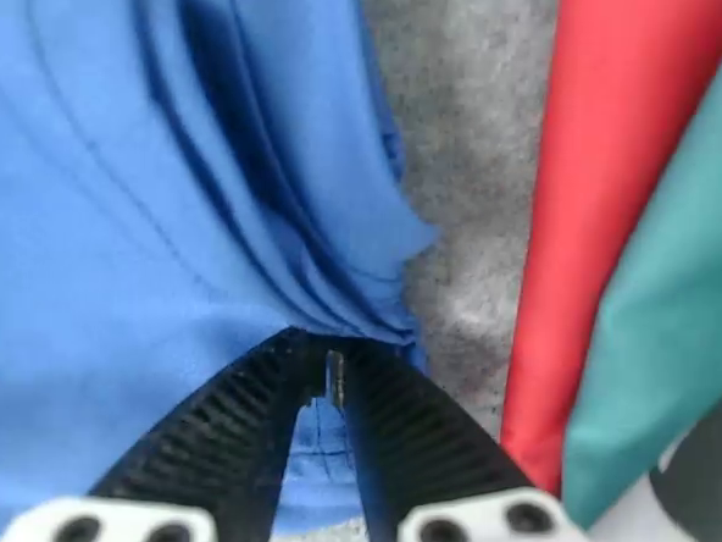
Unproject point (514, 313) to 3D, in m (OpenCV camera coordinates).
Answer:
(0.036, 0.010, 0.131)

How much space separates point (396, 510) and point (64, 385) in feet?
0.331

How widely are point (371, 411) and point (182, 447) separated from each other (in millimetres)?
34

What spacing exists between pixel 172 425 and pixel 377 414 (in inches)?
1.44

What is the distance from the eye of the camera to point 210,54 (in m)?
0.101

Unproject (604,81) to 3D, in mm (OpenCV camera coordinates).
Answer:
(40, -32, 93)

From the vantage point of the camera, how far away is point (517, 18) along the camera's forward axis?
0.333ft

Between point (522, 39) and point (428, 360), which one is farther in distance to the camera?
point (428, 360)

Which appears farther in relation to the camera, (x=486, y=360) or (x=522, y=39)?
(x=486, y=360)

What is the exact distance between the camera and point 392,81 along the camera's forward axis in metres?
0.108

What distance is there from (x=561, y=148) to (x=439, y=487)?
0.063 meters

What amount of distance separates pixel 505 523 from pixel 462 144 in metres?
0.070

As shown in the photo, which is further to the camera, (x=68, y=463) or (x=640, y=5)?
(x=68, y=463)

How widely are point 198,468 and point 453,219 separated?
0.232 ft

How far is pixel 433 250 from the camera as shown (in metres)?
0.125

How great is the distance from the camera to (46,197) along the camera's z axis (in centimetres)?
11.9

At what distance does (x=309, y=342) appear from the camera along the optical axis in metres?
0.124

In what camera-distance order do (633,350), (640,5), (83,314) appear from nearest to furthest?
1. (640,5)
2. (633,350)
3. (83,314)

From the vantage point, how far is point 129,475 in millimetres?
85

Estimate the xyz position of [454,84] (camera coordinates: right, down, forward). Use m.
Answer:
(0.018, -0.036, 0.108)

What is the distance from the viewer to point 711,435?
3.66 inches

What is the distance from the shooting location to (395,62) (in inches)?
4.19

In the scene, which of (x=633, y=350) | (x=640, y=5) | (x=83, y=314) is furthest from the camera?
(x=83, y=314)
